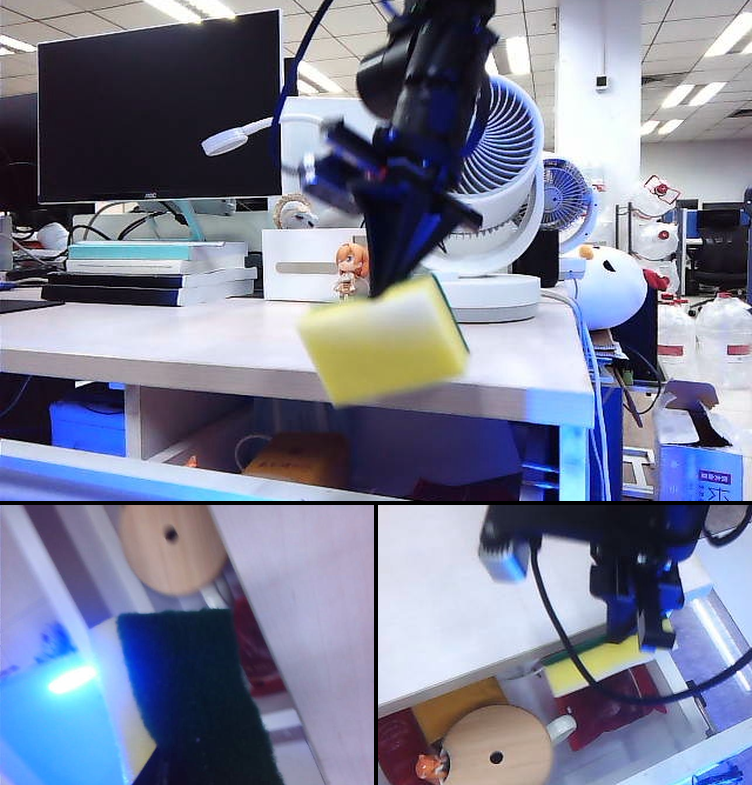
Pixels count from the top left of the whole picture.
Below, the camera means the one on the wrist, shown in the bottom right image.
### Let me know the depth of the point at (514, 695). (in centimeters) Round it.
Approximately 58 cm

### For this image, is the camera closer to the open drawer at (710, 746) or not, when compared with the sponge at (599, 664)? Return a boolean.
False

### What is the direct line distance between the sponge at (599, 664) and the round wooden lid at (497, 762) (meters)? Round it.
Approximately 0.16 m

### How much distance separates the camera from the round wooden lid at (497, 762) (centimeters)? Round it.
Approximately 49 cm

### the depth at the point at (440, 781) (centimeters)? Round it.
Approximately 48 cm

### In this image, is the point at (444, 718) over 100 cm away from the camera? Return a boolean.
False

